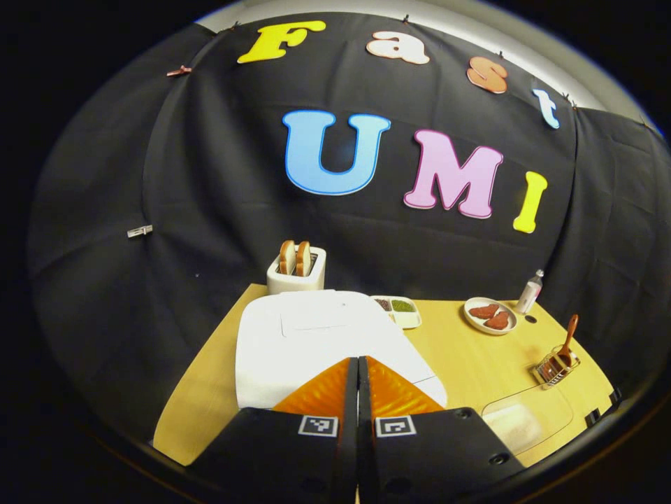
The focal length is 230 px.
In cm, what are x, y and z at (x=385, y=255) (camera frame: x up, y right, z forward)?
(-1.2, 16.9, 74.1)

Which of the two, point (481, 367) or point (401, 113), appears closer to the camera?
point (481, 367)

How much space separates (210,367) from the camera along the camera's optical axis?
357mm

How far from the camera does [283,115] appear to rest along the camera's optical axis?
560mm

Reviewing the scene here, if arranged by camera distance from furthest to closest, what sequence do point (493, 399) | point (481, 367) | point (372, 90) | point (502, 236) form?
point (502, 236) > point (372, 90) > point (481, 367) > point (493, 399)

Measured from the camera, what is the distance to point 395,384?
104 millimetres

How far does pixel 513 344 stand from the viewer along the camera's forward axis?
18.01 inches

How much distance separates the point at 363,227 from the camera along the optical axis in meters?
0.706

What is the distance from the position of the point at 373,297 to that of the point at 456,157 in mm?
602

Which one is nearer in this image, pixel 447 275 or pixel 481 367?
pixel 481 367

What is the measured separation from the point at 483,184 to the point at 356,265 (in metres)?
0.563

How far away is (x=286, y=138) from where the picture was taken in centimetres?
59.3

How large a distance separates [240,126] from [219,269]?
0.579 meters

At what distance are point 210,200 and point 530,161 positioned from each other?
1.224 metres

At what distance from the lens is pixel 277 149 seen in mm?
608

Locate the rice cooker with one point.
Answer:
[319,336]

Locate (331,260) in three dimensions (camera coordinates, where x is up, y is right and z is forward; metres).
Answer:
(-0.031, -0.013, 0.749)

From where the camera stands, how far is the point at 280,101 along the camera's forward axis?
537 mm
